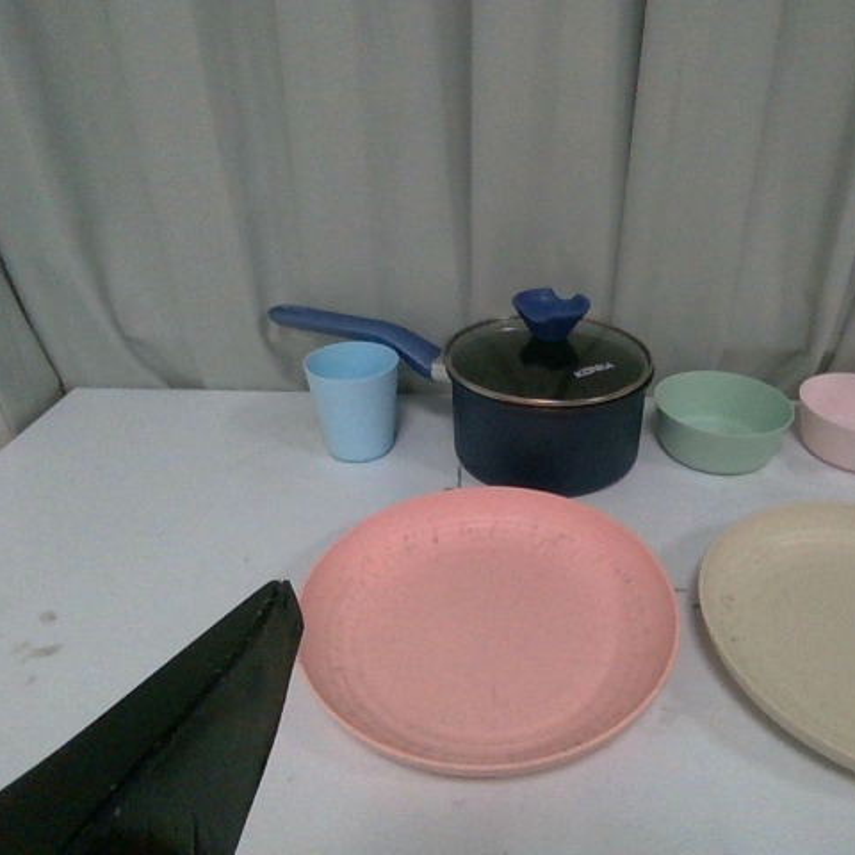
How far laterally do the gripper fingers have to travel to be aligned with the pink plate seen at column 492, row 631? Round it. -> 2 cm to the left to line up with the pink plate seen at column 492, row 631.
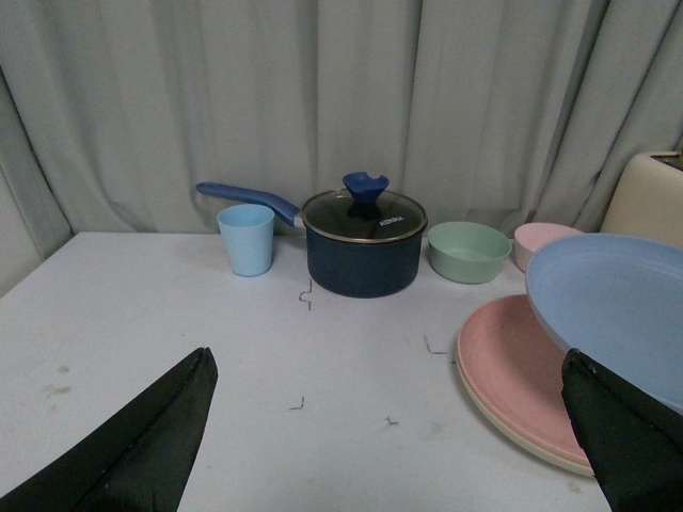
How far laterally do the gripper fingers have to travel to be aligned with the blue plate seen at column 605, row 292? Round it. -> 25 cm to the right to line up with the blue plate seen at column 605, row 292.
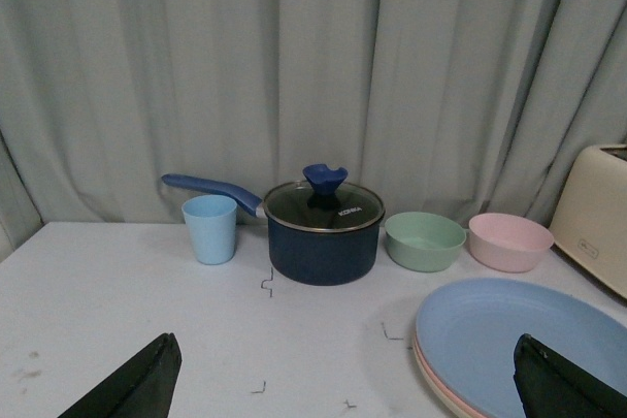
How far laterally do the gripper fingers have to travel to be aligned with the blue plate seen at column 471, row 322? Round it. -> 20 cm to the right to line up with the blue plate seen at column 471, row 322.
